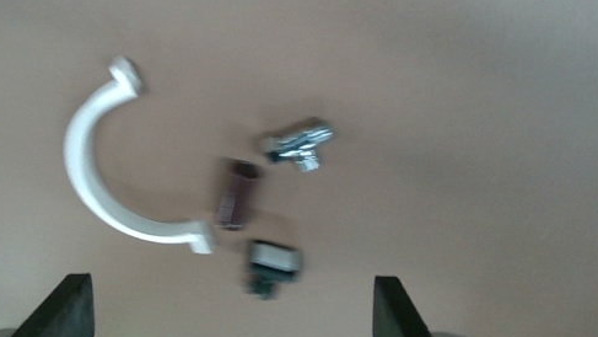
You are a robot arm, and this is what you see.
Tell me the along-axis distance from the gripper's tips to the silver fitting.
Approximately 25.2 centimetres.
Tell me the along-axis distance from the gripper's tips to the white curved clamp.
Approximately 24.5 centimetres.
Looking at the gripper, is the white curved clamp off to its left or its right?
Should be left.
